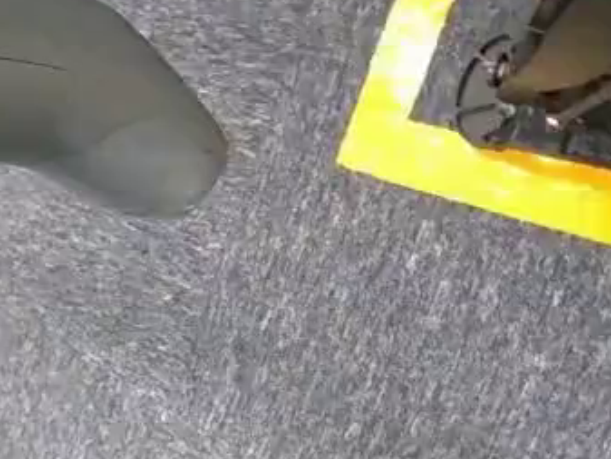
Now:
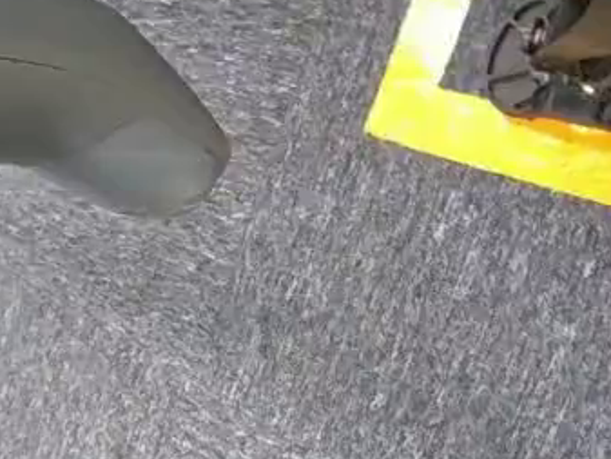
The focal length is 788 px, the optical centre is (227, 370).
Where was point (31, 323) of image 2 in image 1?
[10, 354]
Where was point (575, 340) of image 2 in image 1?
[545, 369]
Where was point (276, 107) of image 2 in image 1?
[250, 139]
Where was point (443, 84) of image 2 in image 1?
[413, 116]
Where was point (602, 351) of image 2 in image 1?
[573, 380]
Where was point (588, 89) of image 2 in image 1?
[552, 121]
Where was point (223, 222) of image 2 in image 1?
[199, 252]
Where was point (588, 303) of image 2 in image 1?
[557, 332]
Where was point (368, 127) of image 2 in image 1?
[341, 159]
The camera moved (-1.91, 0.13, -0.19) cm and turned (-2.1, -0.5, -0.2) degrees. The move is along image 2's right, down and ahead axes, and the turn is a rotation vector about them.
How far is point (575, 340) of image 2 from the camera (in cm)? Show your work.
In image 1: (545, 369)
Lens distortion: small
With the camera's turn undone = (545, 369) rotated by (2.1, 0.5, 0.2) degrees = (553, 341)
Disparity in x = 553 − 575 = -22 px
Pixels from centre = 553 − 227 = 326 px
Depth = (focal length × move right − pixels from centre × move ahead) / disparity = (788 × (-1.91) − 326 × (-0.19)) / (-22) = (-1505.08 − (-61.94)) / (-22) = -1443.14 / (-22) = 65.6 cm
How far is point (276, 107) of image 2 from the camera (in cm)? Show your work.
In image 1: (250, 139)
Lens distortion: small
With the camera's turn undone = (250, 139) rotated by (2.1, 0.5, 0.2) degrees = (258, 107)
Disparity in x = 258 − 276 = -18 px
Pixels from centre = 258 − 227 = 31 px
Depth = (focal length × move right − pixels from centre × move ahead) / disparity = (788 × (-1.91) − 31 × (-0.19)) / (-18) = (-1505.08 − (-5.89)) / (-18) = -1499.19 / (-18) = 83.3 cm
